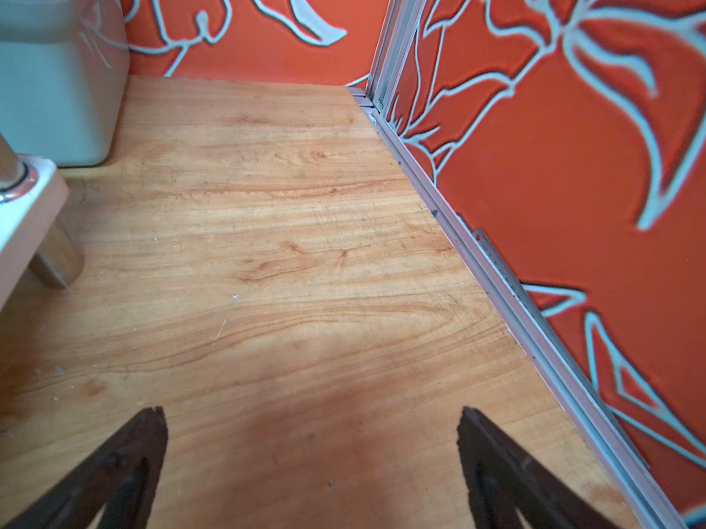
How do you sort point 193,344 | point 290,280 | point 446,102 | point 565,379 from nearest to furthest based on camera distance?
point 193,344 < point 290,280 < point 565,379 < point 446,102

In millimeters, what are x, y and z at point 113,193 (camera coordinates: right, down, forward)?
(-187, -52, 207)

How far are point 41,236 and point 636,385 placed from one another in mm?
396

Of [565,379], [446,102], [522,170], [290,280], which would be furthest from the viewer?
[446,102]

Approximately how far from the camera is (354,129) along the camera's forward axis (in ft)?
1.202

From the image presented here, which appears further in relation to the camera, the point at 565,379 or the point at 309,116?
the point at 309,116

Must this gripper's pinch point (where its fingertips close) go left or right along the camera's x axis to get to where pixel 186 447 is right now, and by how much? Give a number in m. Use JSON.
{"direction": "left", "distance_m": 0.068}

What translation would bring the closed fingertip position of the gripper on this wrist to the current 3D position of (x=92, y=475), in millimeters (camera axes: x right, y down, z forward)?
(-45, -6, -37)

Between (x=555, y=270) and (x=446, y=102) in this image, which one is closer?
(x=555, y=270)

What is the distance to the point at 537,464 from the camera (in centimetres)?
7.9

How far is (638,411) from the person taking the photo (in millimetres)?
260

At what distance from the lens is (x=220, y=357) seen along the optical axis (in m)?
0.162

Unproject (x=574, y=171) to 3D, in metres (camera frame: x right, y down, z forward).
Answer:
(0.182, -0.073, 0.273)

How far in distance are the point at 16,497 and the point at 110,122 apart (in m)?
0.238

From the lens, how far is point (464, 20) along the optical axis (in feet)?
1.141

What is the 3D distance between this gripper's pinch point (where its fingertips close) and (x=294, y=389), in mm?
75

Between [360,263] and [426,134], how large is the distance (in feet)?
0.863

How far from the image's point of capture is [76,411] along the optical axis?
12.8 cm

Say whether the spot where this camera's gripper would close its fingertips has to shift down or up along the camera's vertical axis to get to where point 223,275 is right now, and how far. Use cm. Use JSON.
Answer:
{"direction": "up", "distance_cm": 4.2}

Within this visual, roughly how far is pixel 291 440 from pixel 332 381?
37 mm

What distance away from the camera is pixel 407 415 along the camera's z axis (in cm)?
17.6

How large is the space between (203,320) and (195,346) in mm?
16

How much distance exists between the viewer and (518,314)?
311 millimetres

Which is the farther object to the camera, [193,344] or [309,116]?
[309,116]

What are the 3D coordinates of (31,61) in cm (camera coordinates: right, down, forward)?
(-18.6, -10.9, 14.5)

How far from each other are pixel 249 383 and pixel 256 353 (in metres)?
0.016

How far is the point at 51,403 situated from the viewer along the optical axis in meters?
0.126
